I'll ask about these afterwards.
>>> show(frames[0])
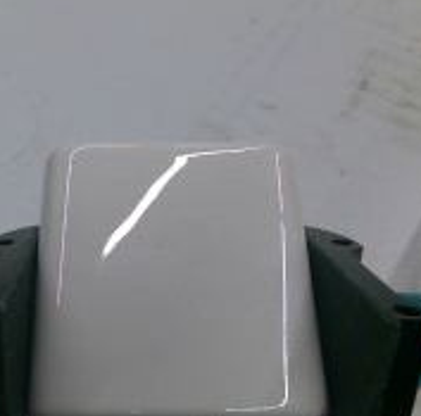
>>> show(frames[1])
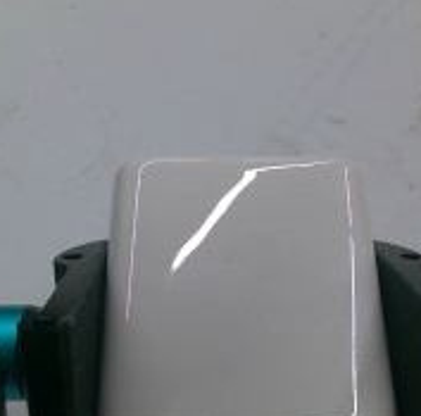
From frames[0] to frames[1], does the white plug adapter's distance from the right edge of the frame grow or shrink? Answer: shrink
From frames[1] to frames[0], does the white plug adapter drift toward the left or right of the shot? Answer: left
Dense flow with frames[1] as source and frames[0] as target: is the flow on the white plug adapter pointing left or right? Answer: left
